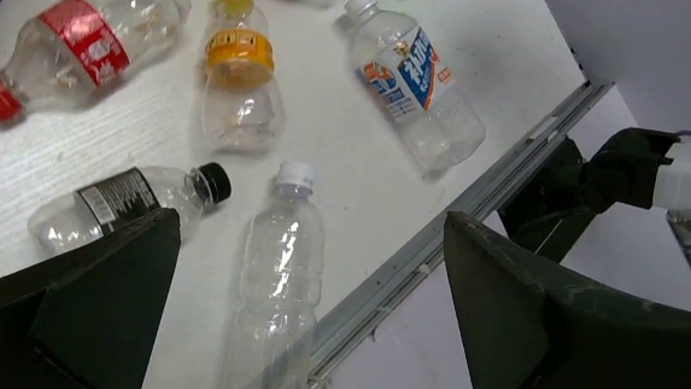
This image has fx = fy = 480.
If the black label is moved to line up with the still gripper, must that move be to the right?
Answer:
yes
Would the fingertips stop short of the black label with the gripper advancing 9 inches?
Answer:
no
